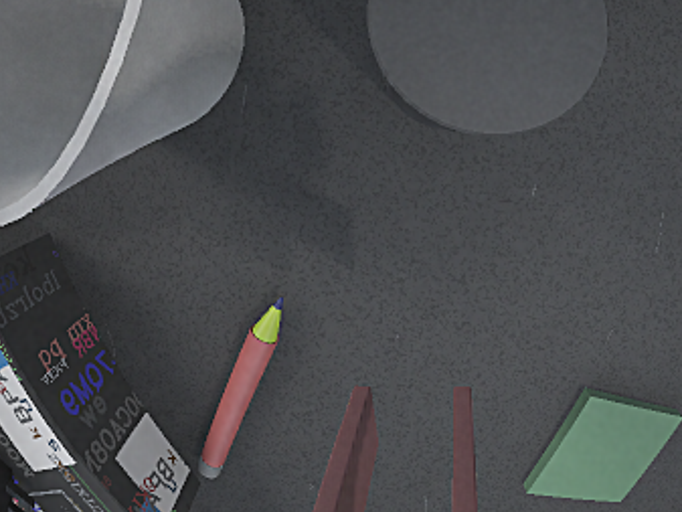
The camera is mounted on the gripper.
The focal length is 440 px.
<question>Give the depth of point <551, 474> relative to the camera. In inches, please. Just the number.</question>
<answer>6.4</answer>
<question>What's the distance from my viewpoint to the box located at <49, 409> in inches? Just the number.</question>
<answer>5.2</answer>
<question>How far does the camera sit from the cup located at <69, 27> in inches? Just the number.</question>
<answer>4.5</answer>
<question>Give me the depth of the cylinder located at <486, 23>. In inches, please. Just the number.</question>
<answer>2.3</answer>
